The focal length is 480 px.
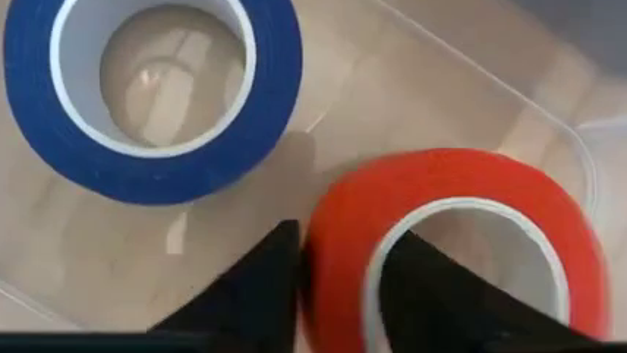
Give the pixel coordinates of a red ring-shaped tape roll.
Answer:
(451, 175)

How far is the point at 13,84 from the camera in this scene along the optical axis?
0.304 feet

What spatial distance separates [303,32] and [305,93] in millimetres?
16

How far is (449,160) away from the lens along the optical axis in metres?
0.10

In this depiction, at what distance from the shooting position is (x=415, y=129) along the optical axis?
0.13 meters

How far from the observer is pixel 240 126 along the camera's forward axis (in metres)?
0.10

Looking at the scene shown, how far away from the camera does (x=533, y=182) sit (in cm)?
10.1

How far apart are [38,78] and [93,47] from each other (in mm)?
19

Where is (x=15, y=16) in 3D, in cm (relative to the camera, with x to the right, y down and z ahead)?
(-6.1, -3.3, 9.3)

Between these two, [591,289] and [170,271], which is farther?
[170,271]

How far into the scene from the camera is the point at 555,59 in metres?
0.14

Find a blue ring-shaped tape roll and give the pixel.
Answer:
[154, 51]

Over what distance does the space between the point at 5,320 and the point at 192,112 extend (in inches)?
2.83

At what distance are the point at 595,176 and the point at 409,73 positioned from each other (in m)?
0.06

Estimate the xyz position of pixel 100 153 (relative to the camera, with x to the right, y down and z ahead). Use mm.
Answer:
(-44, -5, 95)

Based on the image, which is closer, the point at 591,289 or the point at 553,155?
the point at 591,289

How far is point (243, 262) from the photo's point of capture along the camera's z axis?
81mm

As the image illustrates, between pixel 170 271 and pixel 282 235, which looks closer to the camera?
pixel 282 235

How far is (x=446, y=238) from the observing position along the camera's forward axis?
0.404 feet
